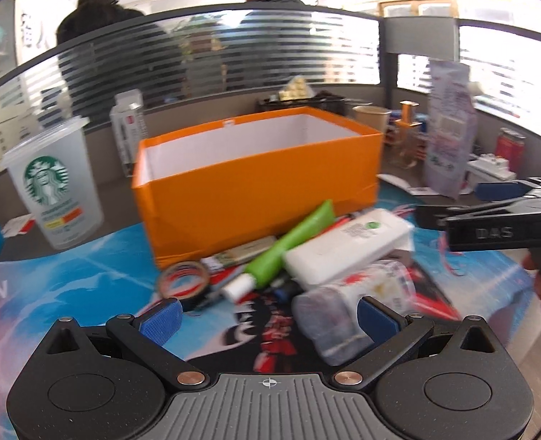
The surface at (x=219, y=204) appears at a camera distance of 0.263 metres.
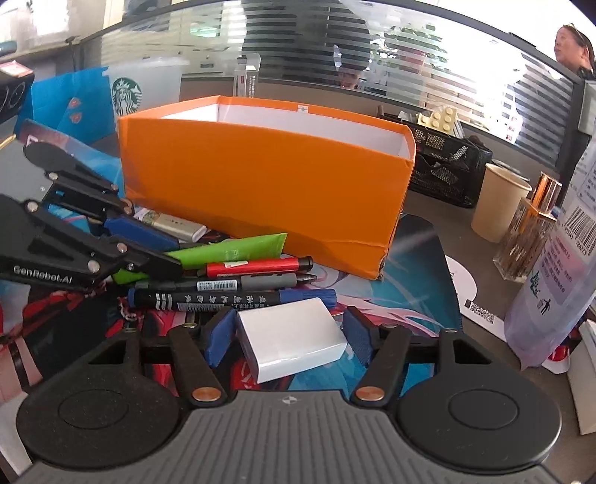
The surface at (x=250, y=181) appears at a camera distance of 0.211 metres.
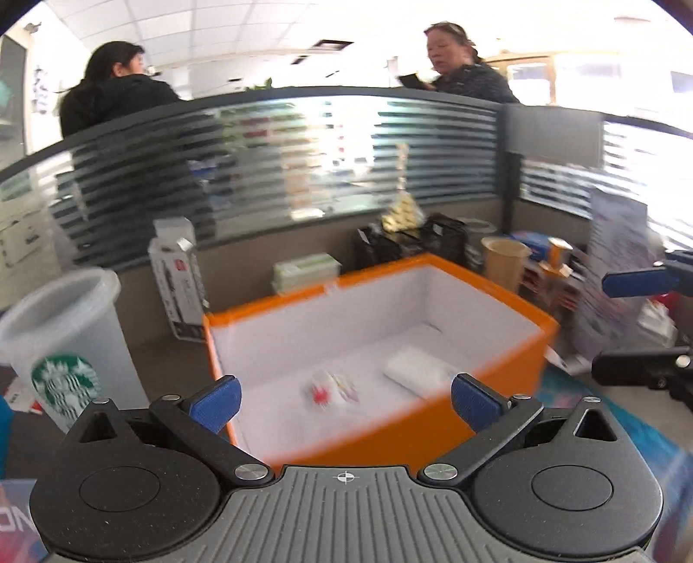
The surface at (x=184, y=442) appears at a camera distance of 0.066 metres.
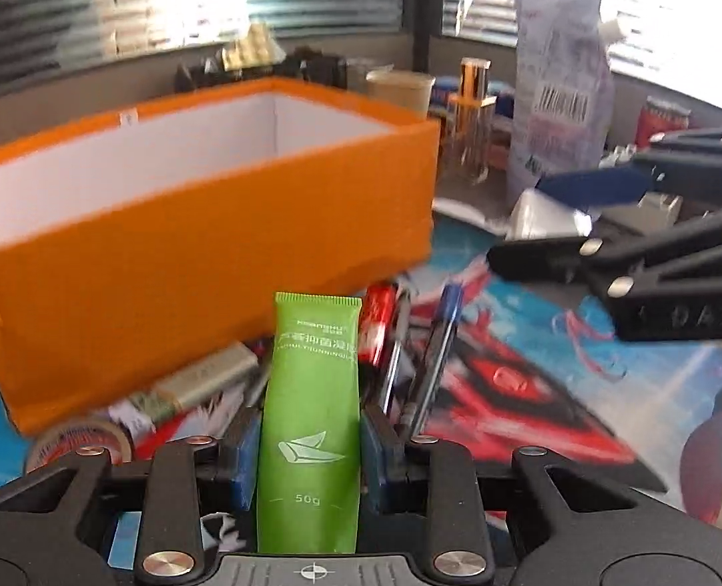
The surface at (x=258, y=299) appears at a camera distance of 0.264 metres.
